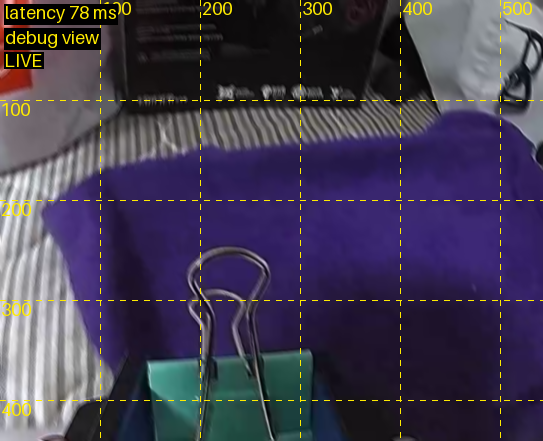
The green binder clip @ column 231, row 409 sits 10.3 cm from the camera.
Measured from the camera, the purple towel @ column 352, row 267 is 26.0 cm away.
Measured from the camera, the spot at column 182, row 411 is 10.2 cm away.
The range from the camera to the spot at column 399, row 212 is 30.0 cm.
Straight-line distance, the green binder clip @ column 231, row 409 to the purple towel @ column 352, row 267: 16.8 cm.
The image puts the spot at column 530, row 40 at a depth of 30.2 cm.
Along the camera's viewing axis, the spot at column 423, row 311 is 24.4 cm out.
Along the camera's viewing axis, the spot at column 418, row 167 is 31.7 cm out.
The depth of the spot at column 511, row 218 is 31.5 cm.
